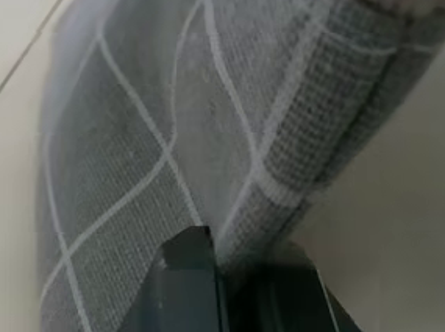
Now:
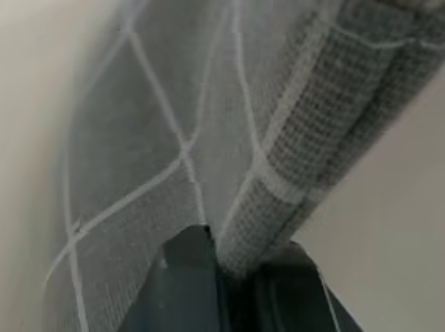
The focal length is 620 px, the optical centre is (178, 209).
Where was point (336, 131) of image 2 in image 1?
on the gripper
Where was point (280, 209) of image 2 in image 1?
on the gripper
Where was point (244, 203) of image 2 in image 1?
moved
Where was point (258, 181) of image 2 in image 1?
moved
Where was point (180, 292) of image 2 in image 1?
on the gripper
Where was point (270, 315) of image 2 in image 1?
on the gripper
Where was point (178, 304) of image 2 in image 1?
on the gripper
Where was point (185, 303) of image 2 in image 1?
on the gripper
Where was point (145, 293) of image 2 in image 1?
on the gripper
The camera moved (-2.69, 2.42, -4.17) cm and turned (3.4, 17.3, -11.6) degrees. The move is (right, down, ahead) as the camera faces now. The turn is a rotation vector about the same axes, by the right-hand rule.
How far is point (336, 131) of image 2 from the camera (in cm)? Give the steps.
Same point in image 1: it moves with the camera, so can't triangulate
Depth ≈ 6.4 cm
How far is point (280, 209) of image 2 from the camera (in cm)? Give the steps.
Same point in image 1: it moves with the camera, so can't triangulate
Depth ≈ 7.1 cm
